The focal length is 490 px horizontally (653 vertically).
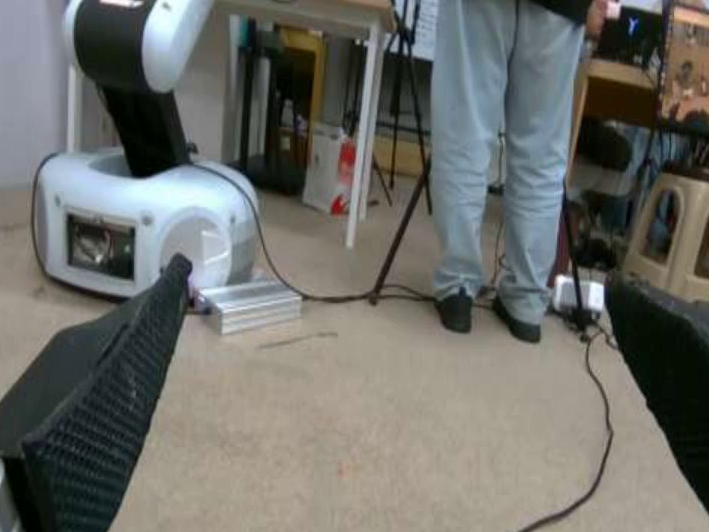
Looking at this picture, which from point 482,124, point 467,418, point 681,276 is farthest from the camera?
point 681,276

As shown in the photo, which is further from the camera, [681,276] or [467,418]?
[681,276]

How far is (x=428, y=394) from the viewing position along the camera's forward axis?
41.79 inches

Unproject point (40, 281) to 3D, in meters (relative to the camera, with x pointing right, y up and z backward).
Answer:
(-0.799, -0.031, -1.245)

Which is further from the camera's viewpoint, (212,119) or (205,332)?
(212,119)

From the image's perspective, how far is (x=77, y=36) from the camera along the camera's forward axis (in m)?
1.07

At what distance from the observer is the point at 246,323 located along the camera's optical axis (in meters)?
1.19

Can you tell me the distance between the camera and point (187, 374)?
0.97 meters

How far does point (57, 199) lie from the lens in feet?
3.77

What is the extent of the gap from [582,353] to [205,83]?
192.3cm

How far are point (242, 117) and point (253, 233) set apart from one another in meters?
1.44

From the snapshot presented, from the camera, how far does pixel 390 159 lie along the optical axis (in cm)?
379.8

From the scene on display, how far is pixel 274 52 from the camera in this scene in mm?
2701

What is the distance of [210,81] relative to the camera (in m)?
2.41

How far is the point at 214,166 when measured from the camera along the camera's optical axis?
55.54 inches

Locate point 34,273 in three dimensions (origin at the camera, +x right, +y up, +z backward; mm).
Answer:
(-834, -16, -1276)

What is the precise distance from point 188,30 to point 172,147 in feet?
0.74

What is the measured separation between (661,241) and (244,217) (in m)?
1.70

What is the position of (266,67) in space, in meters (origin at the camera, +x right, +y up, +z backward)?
(-0.501, 0.844, -2.823)

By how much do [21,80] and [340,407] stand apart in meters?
1.68

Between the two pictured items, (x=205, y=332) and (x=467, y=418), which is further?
(x=205, y=332)

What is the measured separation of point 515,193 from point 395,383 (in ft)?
1.93

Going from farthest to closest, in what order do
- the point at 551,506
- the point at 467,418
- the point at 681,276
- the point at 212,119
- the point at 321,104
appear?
the point at 321,104 > the point at 212,119 > the point at 681,276 > the point at 467,418 > the point at 551,506
